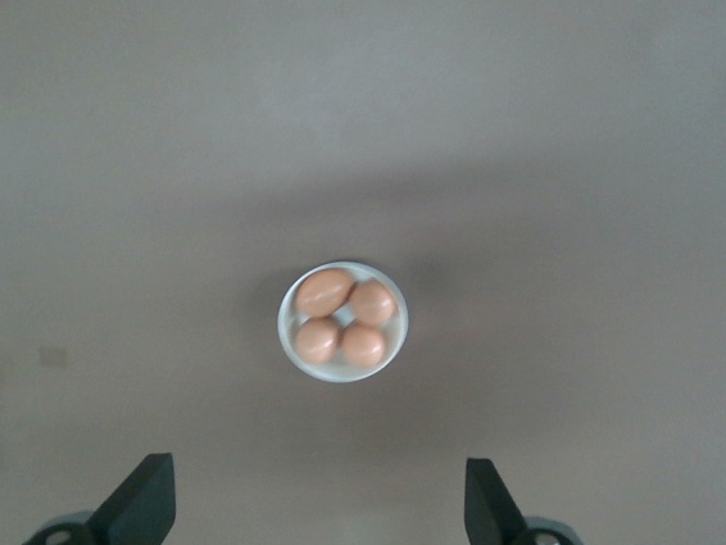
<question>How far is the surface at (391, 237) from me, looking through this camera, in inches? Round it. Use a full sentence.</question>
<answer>The surface at (391, 237) has a depth from the camera of 19 inches.</answer>
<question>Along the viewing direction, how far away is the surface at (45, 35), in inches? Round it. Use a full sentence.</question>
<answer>From the viewpoint of this photo, the surface at (45, 35) is 17 inches away.</answer>
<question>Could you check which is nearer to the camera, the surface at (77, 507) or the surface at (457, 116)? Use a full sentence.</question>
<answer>Depth-wise, of the surface at (77, 507) and the surface at (457, 116), the nearer is the surface at (457, 116).</answer>
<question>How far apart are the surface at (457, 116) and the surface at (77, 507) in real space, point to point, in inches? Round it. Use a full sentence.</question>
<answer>The segment joining the surface at (457, 116) and the surface at (77, 507) has a length of 24 inches.</answer>
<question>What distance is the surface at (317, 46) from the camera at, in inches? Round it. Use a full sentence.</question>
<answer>In camera coordinates, the surface at (317, 46) has a depth of 18 inches.</answer>
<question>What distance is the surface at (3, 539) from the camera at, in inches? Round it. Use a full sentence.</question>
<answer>The surface at (3, 539) appears at a camera distance of 23 inches.</answer>
